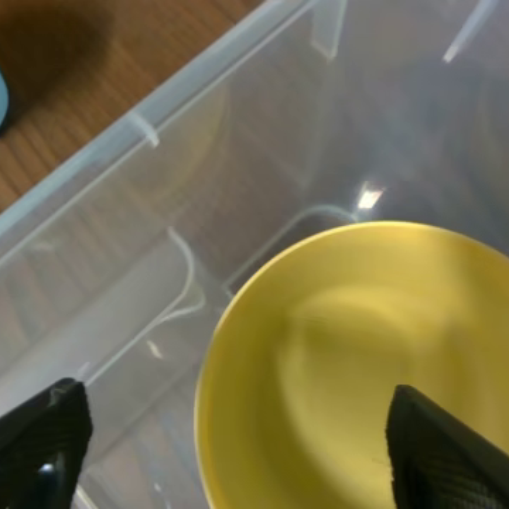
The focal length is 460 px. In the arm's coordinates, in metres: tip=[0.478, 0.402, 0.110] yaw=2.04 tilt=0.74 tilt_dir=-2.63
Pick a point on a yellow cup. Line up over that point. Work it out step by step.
Yellow cup: at (388, 304)
Spot straight below the gripper: (237, 414)
Gap right in the image ≈ 0.054 m
Gap up in the image ≈ 0.039 m
Image right, in the arm's axes = (cos(yaw), sin(yaw)) = (cos(2.04), sin(2.04)) = (-0.452, 0.892)
Image up, in the arm's axes = (-sin(yaw), cos(yaw)) = (-0.892, -0.452)
Move = gap right × image right + gap up × image up = 0.054 × (-0.452, 0.892) + 0.039 × (-0.892, -0.452) = (-0.059, 0.031) m
Target = tip + move = (0.478, 0.402) + (-0.059, 0.031) = (0.419, 0.433) m
Distance to move = √((-0.059)² + 0.031²) = 0.067 m
Lined up already (within 0.02 m)? 0.067 ≥ 0.02, so no
